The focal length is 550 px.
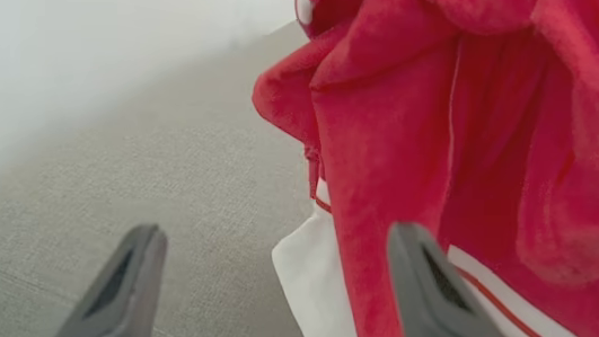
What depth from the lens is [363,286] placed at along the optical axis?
239 mm

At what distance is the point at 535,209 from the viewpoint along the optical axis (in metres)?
0.211

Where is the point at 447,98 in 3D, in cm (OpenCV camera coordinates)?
(5.8, -2.7, 22.2)

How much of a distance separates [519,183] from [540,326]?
0.068 metres

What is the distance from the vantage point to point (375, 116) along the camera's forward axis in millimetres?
230

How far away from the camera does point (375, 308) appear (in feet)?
0.778

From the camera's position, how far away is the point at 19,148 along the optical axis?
0.708m

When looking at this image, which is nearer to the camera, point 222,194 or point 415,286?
point 415,286

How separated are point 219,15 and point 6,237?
0.777 meters

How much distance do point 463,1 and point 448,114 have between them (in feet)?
0.154

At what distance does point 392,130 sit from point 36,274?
35.5cm

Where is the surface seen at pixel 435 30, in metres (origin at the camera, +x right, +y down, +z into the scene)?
(0.050, -0.050, 0.207)

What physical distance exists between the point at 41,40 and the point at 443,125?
634mm

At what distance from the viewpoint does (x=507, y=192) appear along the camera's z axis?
232 millimetres

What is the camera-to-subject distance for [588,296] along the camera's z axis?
0.238 metres

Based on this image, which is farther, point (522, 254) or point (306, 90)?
point (306, 90)

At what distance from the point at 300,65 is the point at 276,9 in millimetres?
1254

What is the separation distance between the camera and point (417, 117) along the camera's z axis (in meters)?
0.227

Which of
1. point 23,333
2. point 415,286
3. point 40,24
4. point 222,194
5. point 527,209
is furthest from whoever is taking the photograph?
point 40,24

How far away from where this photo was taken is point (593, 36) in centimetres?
17.4

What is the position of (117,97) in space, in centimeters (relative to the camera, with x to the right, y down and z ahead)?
(-29.6, -11.7, 89.0)

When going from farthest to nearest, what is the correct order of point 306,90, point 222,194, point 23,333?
point 222,194 → point 23,333 → point 306,90

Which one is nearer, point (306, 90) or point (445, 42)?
point (445, 42)
